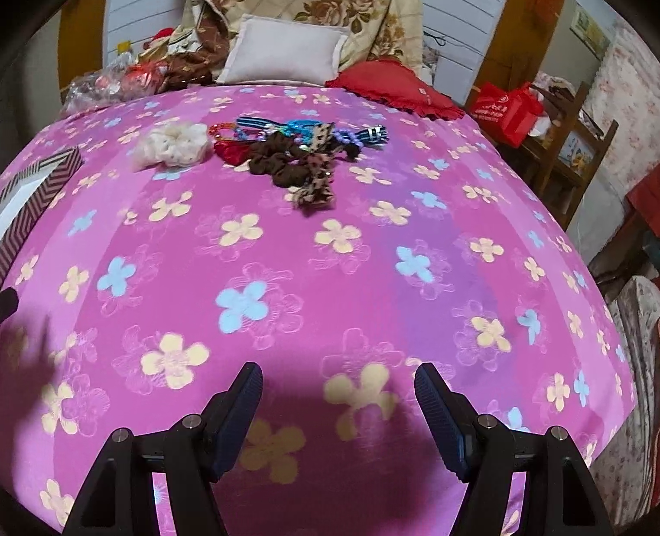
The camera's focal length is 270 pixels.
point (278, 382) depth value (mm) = 143
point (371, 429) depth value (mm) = 132
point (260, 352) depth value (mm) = 153
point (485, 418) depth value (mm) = 65
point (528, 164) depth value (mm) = 859
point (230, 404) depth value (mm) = 78
